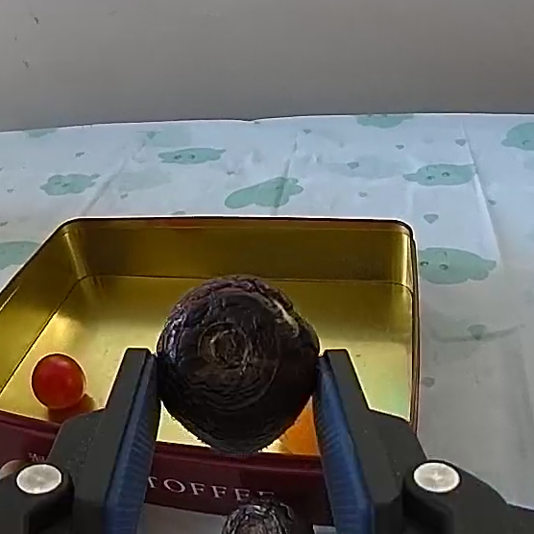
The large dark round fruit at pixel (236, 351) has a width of 1.3 inches.
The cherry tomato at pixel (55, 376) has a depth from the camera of 12.1 inches.
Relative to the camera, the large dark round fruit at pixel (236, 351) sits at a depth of 4.4 inches.
